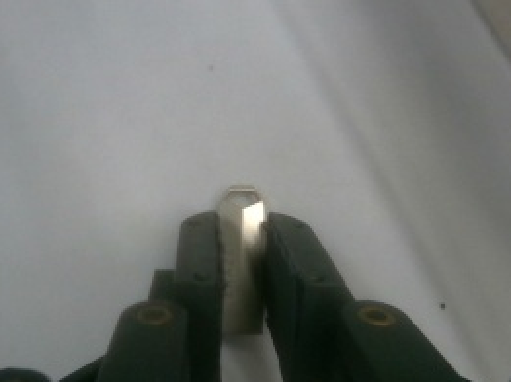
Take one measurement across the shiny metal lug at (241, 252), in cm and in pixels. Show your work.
Physical size ≈ 3.8 cm
Opposite edges: (241, 188), (241, 334)
Size in pixels = 334 - 188 = 146 px
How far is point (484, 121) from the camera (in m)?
0.125
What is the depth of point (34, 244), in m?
0.111
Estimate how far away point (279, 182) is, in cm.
11.7
